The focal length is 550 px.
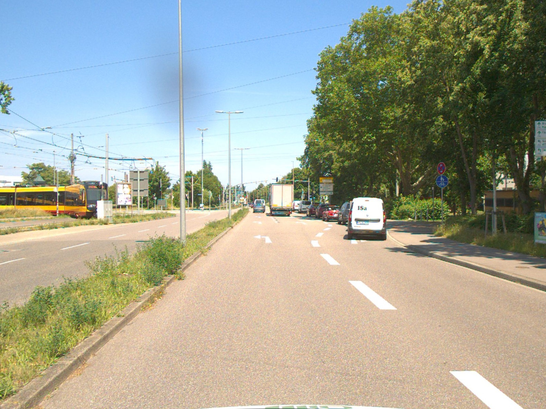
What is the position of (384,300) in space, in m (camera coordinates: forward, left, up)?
(8.85, -1.79, -1.47)

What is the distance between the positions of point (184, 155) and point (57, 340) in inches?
522

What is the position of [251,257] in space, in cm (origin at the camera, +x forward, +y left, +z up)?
(1586, 62, -146)

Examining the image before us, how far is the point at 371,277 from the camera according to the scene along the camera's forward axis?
38.9 ft

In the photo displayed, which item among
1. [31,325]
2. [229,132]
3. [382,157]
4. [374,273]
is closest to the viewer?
[31,325]

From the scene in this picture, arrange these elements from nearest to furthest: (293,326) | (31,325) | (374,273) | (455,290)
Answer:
(31,325)
(293,326)
(455,290)
(374,273)

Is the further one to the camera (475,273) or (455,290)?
(475,273)

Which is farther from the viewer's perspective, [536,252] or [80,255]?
[80,255]

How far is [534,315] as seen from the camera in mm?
7848

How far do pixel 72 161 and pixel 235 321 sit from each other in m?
77.0

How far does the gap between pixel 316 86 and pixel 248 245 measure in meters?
33.5

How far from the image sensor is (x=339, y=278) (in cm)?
1152

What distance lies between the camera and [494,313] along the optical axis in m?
7.99

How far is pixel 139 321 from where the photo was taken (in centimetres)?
719

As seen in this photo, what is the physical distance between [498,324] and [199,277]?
244 inches

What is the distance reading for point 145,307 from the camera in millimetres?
7807

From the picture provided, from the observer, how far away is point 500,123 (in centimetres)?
1943

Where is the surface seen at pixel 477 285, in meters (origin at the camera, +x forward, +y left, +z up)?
(10.94, -4.07, -1.53)

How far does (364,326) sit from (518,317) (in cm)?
238

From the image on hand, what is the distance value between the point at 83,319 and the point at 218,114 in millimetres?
41127

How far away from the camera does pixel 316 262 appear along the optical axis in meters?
14.6

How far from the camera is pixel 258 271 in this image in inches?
495

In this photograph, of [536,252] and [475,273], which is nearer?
[475,273]
